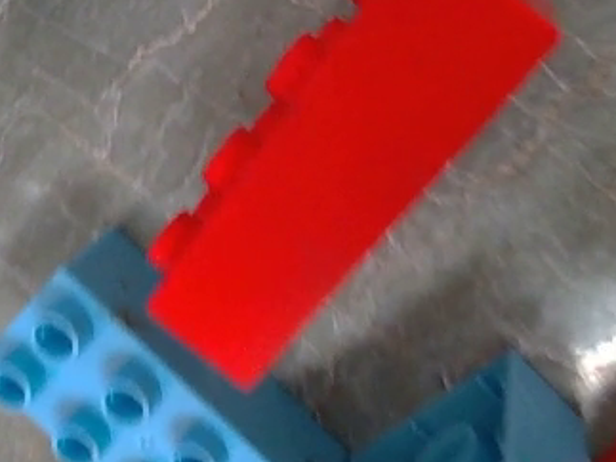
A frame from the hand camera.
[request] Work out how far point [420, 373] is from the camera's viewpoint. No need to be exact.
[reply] Point [420, 373] lies at roughly 136 millimetres from the camera.
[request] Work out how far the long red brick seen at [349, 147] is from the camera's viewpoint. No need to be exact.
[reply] Looking through the camera, the long red brick seen at [349, 147] is about 90 millimetres away.
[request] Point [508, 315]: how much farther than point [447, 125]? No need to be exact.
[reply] Along the viewing axis, point [508, 315] lies beyond point [447, 125] by 42 millimetres.
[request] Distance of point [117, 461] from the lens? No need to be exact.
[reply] Point [117, 461] is at a depth of 137 millimetres.
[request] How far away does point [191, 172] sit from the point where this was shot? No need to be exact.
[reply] Relative to the camera, point [191, 172] sits at a depth of 132 millimetres.
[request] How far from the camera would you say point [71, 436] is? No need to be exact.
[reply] The camera is separated from point [71, 436] by 135 millimetres.
